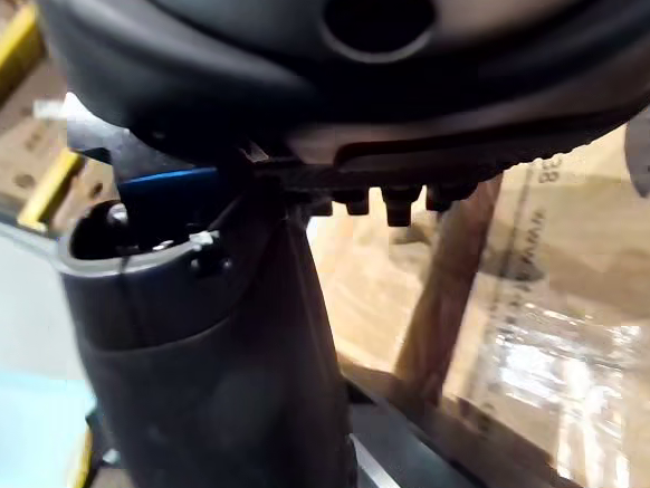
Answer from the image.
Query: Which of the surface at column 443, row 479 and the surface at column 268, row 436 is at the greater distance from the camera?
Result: the surface at column 443, row 479
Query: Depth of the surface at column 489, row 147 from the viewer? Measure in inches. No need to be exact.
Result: about 2in
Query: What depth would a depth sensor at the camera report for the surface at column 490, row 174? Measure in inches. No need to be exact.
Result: about 3in
